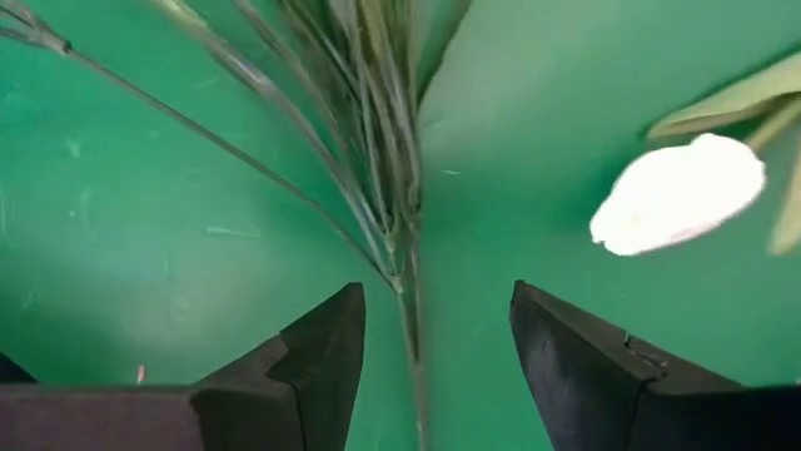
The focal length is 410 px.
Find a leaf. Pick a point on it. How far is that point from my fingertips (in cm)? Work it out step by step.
Where the fingertips would meet: at (441, 300), depth ≈ 11.0 cm
Leaf: at (752, 95), depth ≈ 12.6 cm
Forward = object depth - fingertip depth = 12.6 - 11.0 = 1.6 cm
Right of the fingertips ≈ 9.9 cm
Down from the fingertips ≈ -6.1 cm
Straight-line distance = sqrt(forward^2 + right^2 + down^2) = sqrt(1.6^2 + 9.9^2 + (-6.1)^2) = 11.7 cm
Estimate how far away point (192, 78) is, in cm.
12.0
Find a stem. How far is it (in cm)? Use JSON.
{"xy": [782, 118], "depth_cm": 12.6}
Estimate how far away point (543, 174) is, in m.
0.138
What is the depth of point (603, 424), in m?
0.066
